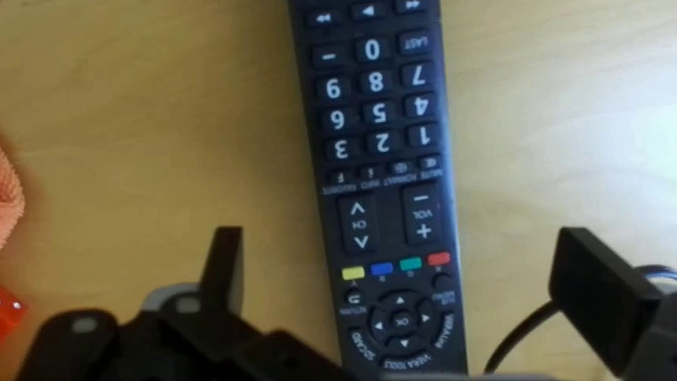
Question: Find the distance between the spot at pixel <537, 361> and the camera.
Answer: approx. 27.3 cm

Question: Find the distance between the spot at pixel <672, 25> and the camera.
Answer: approx. 23.2 cm

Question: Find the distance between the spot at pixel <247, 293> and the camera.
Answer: approx. 24.1 cm

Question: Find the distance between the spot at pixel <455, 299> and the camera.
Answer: approx. 22.2 cm

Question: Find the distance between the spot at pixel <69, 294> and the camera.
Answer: approx. 22.9 cm

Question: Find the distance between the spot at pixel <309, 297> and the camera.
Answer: approx. 24.6 cm

